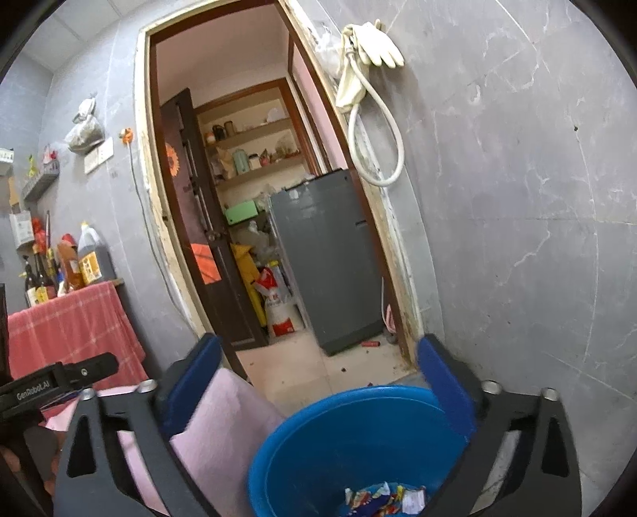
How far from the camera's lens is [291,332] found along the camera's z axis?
1674 mm

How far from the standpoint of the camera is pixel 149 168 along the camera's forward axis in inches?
25.90

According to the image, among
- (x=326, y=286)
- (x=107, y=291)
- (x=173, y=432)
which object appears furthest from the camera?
(x=326, y=286)

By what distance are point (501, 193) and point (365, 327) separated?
37.92 inches

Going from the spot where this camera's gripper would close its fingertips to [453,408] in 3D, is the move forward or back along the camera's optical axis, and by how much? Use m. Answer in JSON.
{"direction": "back", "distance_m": 0.060}

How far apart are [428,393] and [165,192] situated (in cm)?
92.3

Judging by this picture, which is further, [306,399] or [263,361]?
[263,361]

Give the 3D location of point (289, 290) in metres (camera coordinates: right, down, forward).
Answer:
(-0.187, 0.178, 1.705)

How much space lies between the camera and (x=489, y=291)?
0.520 m

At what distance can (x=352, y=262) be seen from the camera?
116.1 cm

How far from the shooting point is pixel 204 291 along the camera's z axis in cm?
83.4

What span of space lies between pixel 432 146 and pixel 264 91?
1.916 m

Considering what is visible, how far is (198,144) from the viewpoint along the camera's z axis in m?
1.425

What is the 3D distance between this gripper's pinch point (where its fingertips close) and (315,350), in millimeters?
1281

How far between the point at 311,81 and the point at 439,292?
1.513 m

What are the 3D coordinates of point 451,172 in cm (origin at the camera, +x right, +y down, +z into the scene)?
(34.6, -23.8, 52.6)

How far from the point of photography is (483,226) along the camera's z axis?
479 mm

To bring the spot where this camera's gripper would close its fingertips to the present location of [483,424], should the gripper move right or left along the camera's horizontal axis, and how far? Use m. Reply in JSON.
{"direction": "right", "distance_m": 0.049}

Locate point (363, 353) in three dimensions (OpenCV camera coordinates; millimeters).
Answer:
(233, 435, 1140)

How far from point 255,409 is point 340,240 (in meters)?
0.909

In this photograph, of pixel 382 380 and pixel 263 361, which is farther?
pixel 263 361

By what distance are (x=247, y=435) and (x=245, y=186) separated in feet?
6.481

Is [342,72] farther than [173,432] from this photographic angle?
Yes

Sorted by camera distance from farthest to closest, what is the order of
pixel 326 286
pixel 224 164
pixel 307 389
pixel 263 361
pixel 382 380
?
pixel 224 164 > pixel 263 361 > pixel 326 286 > pixel 307 389 > pixel 382 380

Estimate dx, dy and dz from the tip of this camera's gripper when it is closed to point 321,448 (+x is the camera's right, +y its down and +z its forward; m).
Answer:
(0.007, 0.250, 0.176)

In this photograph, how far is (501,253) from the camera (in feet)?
1.460

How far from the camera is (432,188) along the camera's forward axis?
0.636 meters
